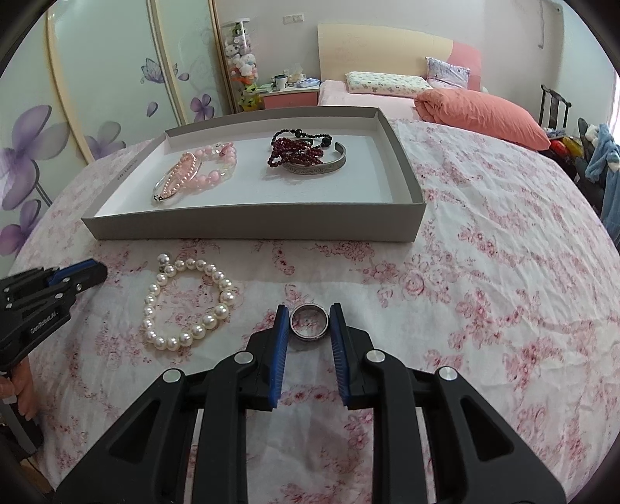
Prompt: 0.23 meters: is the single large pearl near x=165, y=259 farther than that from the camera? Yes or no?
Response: no

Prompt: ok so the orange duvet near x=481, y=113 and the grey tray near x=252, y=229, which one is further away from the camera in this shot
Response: the orange duvet

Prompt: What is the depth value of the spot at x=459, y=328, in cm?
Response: 11.5 centimeters

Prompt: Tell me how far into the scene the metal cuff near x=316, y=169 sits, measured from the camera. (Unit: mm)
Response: 214 millimeters

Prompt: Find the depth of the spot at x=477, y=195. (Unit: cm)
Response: 18.9 centimeters

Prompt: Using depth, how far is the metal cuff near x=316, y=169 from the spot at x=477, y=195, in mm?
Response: 162 millimeters

